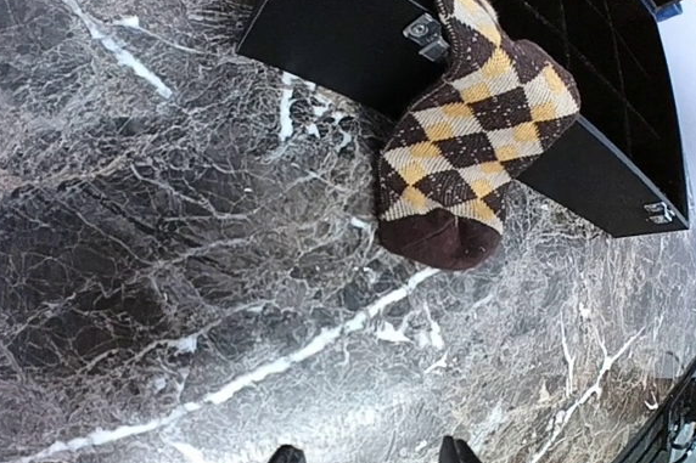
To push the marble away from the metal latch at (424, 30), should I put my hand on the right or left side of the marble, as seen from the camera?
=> right
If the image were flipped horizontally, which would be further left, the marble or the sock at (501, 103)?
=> the sock
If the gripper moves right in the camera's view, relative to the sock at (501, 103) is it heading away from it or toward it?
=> toward it
